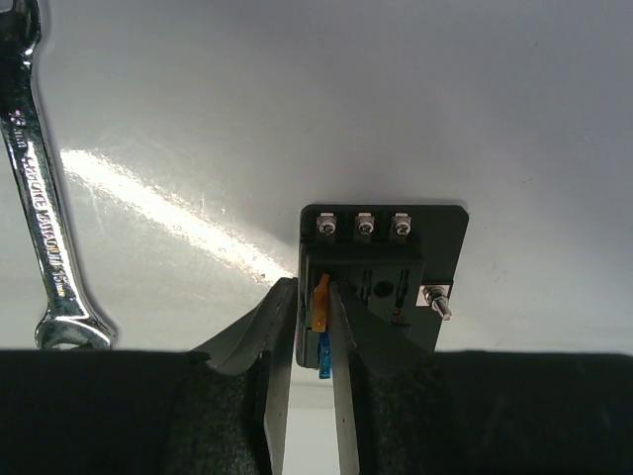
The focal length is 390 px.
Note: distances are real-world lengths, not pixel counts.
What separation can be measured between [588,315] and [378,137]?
0.155 metres

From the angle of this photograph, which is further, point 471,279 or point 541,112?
point 471,279

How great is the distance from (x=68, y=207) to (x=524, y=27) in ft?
0.582

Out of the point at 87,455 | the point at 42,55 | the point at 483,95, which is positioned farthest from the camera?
the point at 483,95

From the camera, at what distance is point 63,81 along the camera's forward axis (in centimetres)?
12.6

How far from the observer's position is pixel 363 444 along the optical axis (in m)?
0.065

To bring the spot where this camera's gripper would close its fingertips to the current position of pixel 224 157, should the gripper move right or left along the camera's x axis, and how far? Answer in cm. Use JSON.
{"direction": "left", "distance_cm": 3.0}

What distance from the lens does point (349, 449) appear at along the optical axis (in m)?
0.083

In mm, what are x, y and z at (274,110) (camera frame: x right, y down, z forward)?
(-16, -46, 137)

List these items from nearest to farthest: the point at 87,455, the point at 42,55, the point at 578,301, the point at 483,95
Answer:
the point at 87,455 → the point at 42,55 → the point at 483,95 → the point at 578,301

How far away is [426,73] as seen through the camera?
0.136 m

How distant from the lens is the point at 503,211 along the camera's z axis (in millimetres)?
167

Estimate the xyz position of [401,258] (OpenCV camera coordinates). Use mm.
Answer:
(32, 7, 152)

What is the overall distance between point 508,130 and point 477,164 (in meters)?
0.017

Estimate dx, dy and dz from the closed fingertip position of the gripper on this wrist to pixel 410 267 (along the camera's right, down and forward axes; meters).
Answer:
(0.042, -0.007, 0.004)

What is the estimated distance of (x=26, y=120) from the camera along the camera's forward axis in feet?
0.419

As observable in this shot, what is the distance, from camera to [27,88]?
0.405ft

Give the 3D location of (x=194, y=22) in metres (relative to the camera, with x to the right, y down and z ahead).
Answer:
(-0.040, -0.069, 0.122)

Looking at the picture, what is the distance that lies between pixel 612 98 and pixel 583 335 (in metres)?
0.129

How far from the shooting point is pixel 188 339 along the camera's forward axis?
183 millimetres

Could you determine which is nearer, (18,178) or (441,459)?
(441,459)

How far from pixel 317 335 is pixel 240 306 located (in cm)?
3.9

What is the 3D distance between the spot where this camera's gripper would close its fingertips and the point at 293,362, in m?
0.065

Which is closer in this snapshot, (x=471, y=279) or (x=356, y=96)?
(x=356, y=96)

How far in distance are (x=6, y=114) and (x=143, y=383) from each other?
139 millimetres

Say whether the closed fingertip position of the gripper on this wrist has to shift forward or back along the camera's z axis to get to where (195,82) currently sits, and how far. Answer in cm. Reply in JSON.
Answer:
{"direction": "back", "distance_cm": 1.9}

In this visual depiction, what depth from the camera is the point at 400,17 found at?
0.127m
